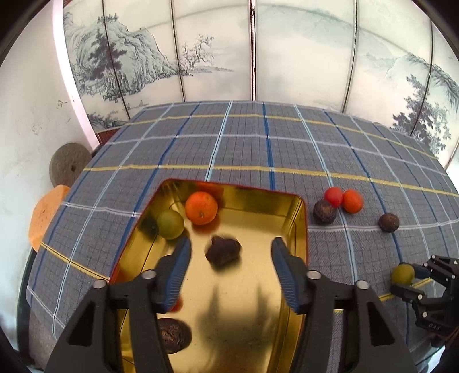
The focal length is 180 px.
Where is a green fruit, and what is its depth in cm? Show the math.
Position in the image: (170, 224)
Opposite edges: (168, 209), (172, 240)
Span in pixels = √((172 - 168)² + (240 - 209)²) = 31 px
Physical span ≈ 3.6 cm
Distance = focal length × physical span / span in pixels = 180 × 3.6 / 31 = 20.9 cm
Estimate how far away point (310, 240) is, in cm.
20.2
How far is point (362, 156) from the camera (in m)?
0.32
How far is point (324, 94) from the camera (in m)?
0.69
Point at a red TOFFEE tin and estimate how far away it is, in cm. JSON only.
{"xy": [301, 229], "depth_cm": 17.6}
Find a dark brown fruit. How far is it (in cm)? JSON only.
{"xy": [223, 250], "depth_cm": 17.8}
